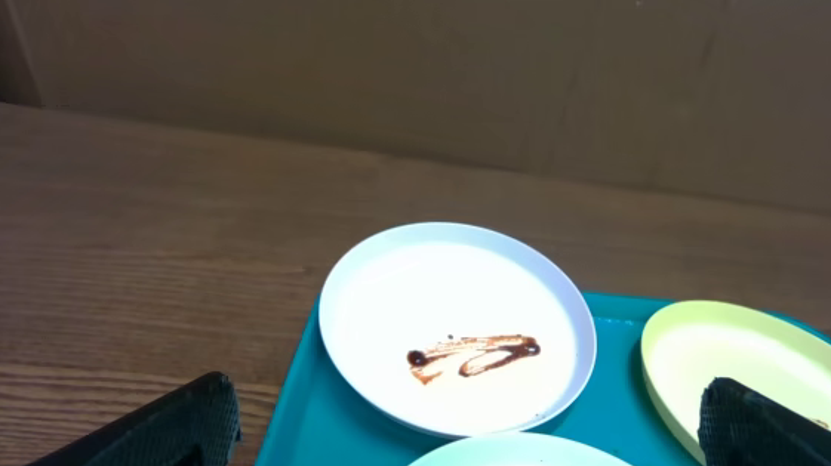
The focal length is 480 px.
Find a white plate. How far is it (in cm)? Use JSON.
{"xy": [436, 280], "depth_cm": 37.0}
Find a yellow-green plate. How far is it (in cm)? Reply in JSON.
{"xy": [710, 339], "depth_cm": 38.1}
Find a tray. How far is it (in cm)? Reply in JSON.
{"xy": [335, 450], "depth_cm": 25.5}
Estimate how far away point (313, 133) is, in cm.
58.5
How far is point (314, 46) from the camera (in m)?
0.530
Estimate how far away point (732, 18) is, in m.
0.527
